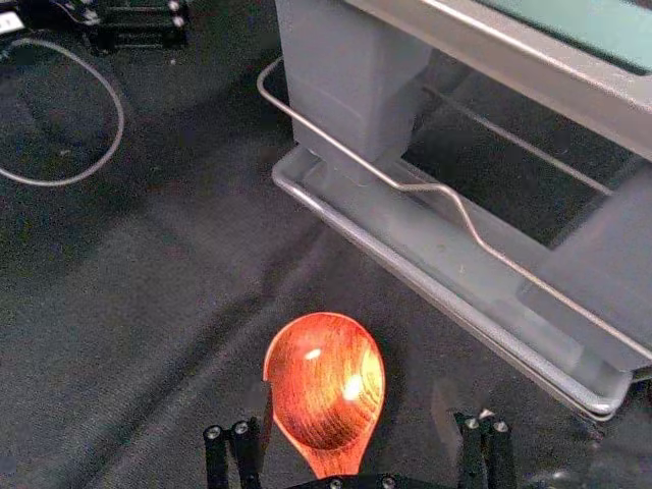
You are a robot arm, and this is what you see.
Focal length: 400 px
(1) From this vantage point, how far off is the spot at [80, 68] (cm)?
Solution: 34.1 cm
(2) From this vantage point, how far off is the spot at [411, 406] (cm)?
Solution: 21.6 cm
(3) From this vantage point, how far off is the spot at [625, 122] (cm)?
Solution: 9.7 cm
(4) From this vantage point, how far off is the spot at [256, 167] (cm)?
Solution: 29.6 cm
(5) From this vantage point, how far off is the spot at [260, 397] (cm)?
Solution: 14.6 cm
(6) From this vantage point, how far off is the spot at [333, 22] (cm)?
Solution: 15.3 cm
